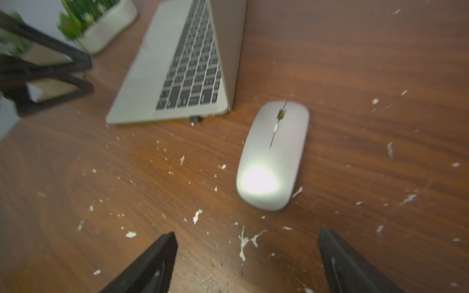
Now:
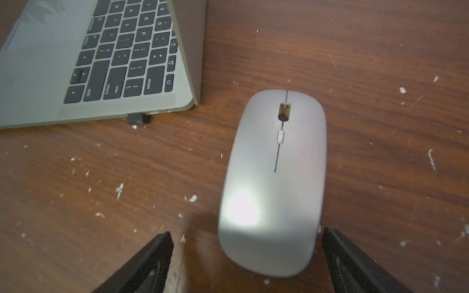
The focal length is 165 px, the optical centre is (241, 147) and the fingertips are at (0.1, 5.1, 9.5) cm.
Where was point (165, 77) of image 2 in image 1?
[213, 94]
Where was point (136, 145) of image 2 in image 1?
[193, 135]
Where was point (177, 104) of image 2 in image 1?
[218, 111]
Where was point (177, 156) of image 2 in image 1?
[216, 142]
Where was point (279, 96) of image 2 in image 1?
[280, 104]
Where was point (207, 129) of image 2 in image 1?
[235, 126]
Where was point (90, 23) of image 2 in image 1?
[171, 62]
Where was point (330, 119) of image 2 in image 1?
[317, 120]
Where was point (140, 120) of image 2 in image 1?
[196, 120]
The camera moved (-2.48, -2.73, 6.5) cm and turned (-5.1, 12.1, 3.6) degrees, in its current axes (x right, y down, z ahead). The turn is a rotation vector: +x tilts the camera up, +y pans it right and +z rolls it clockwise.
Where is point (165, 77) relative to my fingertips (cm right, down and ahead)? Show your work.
Same point in image 1: (213, 94)
Lens distortion: small
With the camera's turn undone = (213, 94) rotated by (5.1, -12.1, -3.6) degrees = (169, 76)
Shift in x = 169 − 165 = 4 px, too small to triangulate
Estimated depth ≈ 14.2 cm
Right of the camera ≈ -6.6 cm
Down from the camera ≈ -5.7 cm
From the fingertips = (right, down, depth) − fingertips = (-6.6, -5.7, 14.2) − (0.1, 5.1, 9.5) = (-6.7, -10.8, 4.7) cm
Would closing now pinch that exact spot? no
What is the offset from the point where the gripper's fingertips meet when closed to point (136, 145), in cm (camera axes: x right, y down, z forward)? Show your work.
Same point in image 1: (193, 135)
Lens distortion: small
With the camera's turn undone = (193, 135) rotated by (5.1, -12.1, -3.6) degrees = (150, 123)
Shift in y = 123 − 145 = -22 px
Pixels from centre = 123 − 147 = -24 px
Depth = (focal length × move down − pixels from centre × move ahead) / shift = (165 × (-2.73) − (-24) × 6.5) / (-22) = (-450.45 − (-156)) / (-22) = -294.45 / (-22) = 13.4 cm
Right of the camera = (x − centre x) × depth / focal length = (136 − 241) × 13.4 / 165 = -8.5 cm
Down from the camera = (y − centre y) × depth / focal length = (145 − 147) × 13.4 / 165 = -0.2 cm
From the fingertips = (right, down, depth) − fingertips = (-8.5, -0.2, 13.4) − (0.1, 5.1, 9.5) = (-8.6, -5.3, 3.9) cm
Would closing now pinch that exact spot? no
